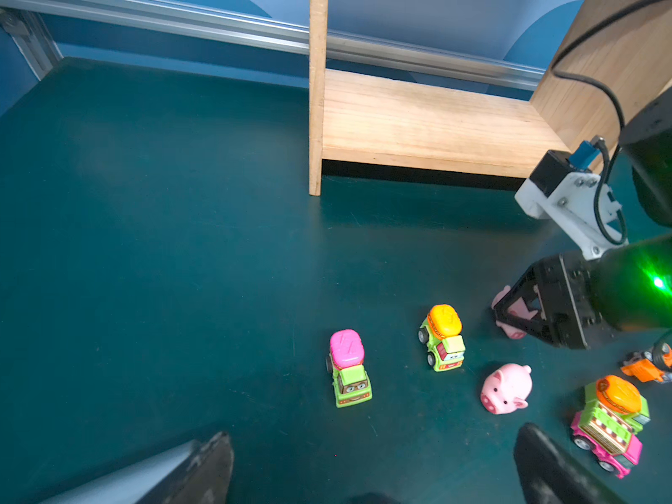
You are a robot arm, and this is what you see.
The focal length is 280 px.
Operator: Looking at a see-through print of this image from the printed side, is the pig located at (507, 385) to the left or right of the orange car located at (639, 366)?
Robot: left
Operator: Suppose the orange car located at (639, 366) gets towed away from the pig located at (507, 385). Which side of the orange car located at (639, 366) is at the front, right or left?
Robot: right
